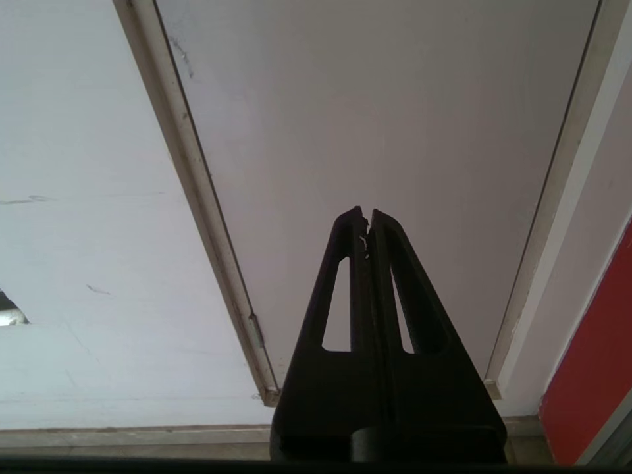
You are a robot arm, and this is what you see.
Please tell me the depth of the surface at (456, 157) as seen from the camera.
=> About 605 millimeters
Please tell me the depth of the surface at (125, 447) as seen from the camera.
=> About 1183 millimeters
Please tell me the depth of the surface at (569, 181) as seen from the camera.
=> About 616 millimeters
